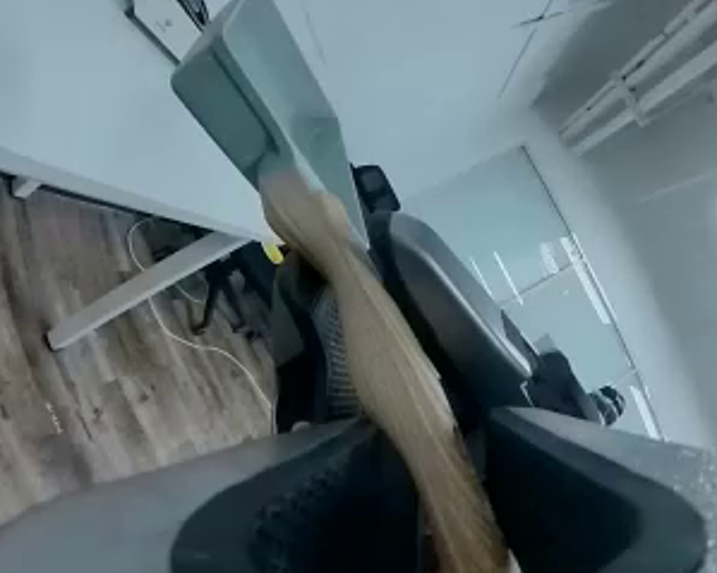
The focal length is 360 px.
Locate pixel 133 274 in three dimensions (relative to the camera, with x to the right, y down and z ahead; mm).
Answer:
(-1025, -34, 1577)

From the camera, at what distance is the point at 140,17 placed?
1.604ft

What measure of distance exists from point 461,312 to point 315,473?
59mm

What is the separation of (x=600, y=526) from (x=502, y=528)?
0.047 m

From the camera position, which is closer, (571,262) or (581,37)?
(581,37)

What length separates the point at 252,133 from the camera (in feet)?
0.375

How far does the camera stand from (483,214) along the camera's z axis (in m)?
2.720

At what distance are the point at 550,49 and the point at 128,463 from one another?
283.0 centimetres

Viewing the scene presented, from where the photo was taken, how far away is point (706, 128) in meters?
1.783

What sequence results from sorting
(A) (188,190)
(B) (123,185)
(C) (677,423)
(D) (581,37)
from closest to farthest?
(B) (123,185) < (A) (188,190) < (D) (581,37) < (C) (677,423)

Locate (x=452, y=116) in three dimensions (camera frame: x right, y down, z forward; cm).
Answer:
(59.6, -112.9, 217.3)

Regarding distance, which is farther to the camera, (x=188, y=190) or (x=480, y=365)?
(x=188, y=190)

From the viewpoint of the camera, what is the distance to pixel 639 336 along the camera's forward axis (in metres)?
2.571

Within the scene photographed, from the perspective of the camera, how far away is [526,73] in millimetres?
1927

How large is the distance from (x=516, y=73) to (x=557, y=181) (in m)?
1.088

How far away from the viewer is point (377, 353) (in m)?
0.106

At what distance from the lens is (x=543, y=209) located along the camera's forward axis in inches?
103.80

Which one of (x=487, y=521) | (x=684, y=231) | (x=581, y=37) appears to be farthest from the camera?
(x=684, y=231)

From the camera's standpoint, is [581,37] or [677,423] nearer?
[581,37]

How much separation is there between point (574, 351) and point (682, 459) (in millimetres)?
3194

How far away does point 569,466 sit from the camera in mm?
70

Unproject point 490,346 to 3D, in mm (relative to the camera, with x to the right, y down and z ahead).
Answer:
(41, 20, 109)

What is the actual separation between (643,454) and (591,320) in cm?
320.1
